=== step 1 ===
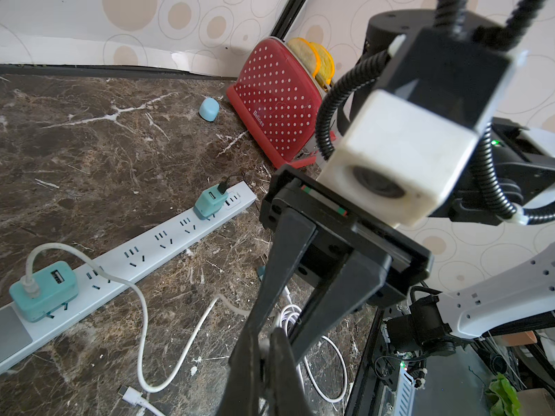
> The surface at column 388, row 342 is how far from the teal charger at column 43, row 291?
57.4 centimetres
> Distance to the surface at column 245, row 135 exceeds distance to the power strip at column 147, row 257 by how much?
31.5 centimetres
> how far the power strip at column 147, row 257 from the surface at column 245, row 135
40.1 centimetres
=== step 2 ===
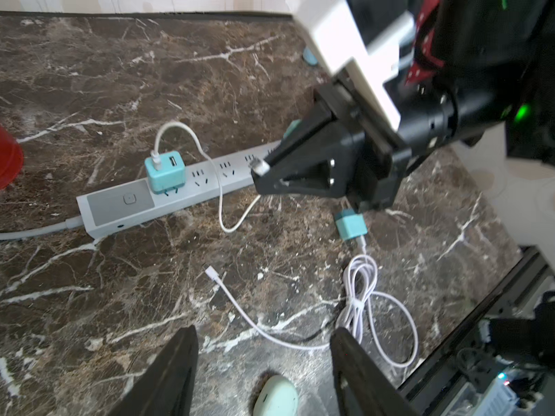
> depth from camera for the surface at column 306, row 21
12.1 centimetres
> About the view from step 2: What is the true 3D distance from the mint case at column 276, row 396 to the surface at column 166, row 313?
15.6 centimetres
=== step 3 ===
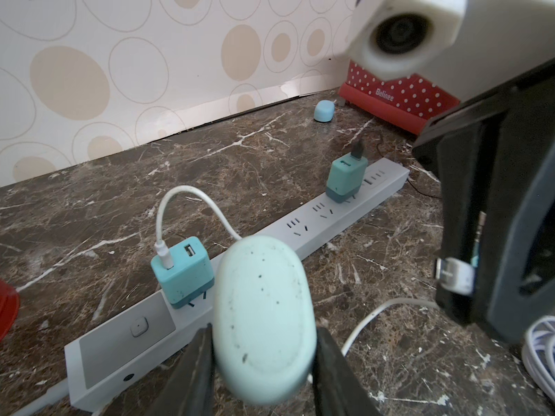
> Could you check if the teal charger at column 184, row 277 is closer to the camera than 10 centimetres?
no
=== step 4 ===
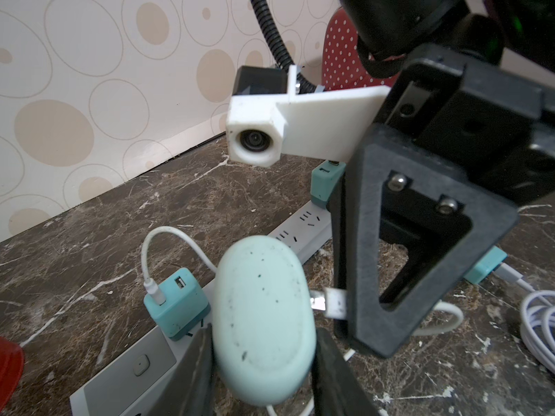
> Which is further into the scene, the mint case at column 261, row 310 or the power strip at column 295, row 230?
the power strip
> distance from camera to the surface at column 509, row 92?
8.9 centimetres
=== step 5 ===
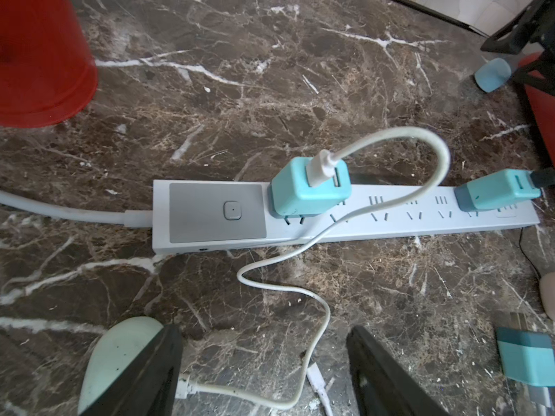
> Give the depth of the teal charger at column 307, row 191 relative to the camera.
13.5 centimetres
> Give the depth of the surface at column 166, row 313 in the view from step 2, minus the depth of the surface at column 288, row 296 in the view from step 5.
8.0 centimetres
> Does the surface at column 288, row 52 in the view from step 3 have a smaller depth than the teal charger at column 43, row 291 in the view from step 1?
no
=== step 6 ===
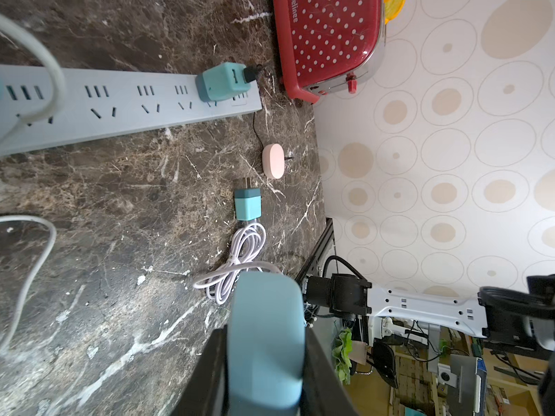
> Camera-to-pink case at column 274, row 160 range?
41.9 centimetres
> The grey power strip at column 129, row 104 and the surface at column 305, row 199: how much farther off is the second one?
43.3 centimetres
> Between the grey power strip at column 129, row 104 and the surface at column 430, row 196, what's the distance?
76.5 centimetres
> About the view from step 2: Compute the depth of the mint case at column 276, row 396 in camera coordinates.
26.6 centimetres
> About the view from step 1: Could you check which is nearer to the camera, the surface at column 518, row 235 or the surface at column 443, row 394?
the surface at column 443, row 394
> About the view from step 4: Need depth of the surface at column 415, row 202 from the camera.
10.9 centimetres
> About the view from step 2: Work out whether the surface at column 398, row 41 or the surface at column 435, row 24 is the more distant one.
the surface at column 435, row 24
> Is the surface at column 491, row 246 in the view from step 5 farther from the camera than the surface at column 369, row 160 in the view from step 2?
yes
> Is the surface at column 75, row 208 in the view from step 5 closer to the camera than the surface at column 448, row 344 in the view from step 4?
yes
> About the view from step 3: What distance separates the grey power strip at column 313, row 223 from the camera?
27.0 centimetres
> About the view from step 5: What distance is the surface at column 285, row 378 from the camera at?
17.6 centimetres
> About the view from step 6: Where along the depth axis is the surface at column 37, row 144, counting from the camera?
13.5 centimetres
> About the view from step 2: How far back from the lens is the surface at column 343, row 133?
16.7 centimetres
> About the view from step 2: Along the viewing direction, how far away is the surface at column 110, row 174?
30.3 centimetres
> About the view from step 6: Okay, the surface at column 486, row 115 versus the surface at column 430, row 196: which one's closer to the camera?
the surface at column 486, row 115
